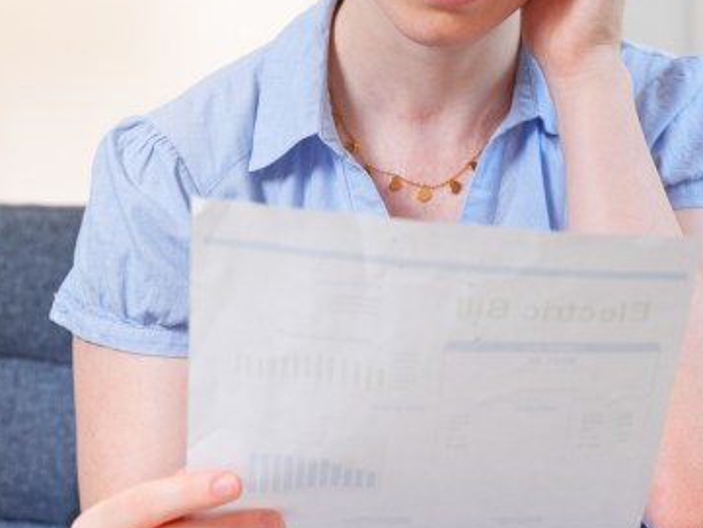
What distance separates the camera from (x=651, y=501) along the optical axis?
1.24 meters

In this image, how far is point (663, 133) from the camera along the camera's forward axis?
4.53 ft

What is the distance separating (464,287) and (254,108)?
1.58ft

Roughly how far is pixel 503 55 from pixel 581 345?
507 millimetres

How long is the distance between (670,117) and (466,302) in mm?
499

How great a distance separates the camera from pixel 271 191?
1360mm

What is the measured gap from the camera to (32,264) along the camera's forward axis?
1827 millimetres

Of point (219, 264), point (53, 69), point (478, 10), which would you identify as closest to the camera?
point (219, 264)

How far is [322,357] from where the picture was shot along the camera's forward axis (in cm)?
94

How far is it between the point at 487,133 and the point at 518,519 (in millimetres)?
464

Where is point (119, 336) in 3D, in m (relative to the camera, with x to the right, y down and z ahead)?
(-0.16, 0.05, 1.27)

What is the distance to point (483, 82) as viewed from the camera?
4.68 ft

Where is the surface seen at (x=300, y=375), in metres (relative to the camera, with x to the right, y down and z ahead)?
(-0.03, 0.06, 0.94)

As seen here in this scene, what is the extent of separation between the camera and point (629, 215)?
125 centimetres

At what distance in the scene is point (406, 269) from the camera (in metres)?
0.92

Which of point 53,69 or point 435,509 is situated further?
point 53,69

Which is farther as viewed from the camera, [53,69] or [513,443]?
[53,69]

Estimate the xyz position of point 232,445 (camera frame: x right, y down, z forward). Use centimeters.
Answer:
(-6, 9, 97)

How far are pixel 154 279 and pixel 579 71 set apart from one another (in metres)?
0.33

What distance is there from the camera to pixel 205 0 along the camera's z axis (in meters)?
3.06

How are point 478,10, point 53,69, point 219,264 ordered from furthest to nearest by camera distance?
point 53,69 > point 478,10 > point 219,264

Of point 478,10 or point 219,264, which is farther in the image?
point 478,10

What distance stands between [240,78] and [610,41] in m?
0.27
